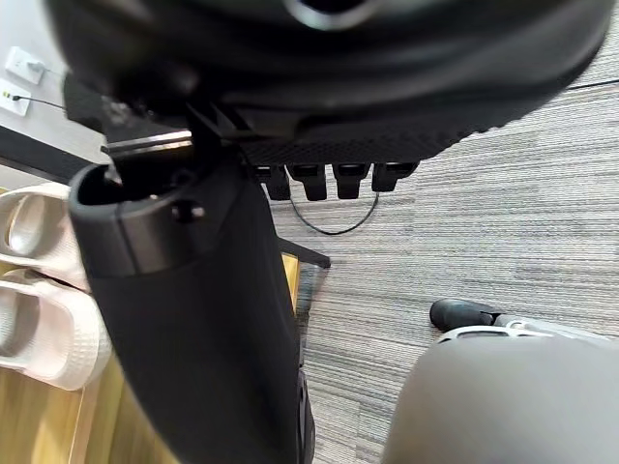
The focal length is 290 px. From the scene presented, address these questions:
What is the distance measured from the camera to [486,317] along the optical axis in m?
0.494

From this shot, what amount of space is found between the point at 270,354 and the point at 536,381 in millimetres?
81

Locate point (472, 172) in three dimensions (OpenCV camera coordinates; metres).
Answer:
(0.313, -0.126, 0.584)

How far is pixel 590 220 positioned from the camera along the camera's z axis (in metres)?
0.482

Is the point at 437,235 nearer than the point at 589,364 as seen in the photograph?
No

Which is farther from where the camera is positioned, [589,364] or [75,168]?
[75,168]

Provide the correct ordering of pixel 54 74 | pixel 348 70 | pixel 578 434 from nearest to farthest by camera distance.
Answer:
pixel 348 70 < pixel 578 434 < pixel 54 74

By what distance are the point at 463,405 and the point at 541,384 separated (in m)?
0.023

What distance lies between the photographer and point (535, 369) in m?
0.090

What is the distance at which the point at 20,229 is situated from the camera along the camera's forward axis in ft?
0.988

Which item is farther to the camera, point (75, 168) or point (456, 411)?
point (75, 168)

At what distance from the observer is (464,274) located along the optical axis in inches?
21.65

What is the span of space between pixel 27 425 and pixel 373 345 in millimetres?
525

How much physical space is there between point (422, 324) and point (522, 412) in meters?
0.525

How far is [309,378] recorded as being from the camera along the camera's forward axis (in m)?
0.649

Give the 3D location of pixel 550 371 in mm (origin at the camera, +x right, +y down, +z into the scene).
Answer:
(71, 41, 88)

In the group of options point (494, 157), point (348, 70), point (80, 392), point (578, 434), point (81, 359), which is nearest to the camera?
point (348, 70)

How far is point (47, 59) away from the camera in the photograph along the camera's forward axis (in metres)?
0.895

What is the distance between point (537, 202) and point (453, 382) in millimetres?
565

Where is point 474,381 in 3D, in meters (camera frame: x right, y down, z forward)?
(0.049, 0.045, 0.091)

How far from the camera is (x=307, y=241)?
733 millimetres

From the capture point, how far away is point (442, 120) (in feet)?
0.169

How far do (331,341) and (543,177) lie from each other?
0.519 meters
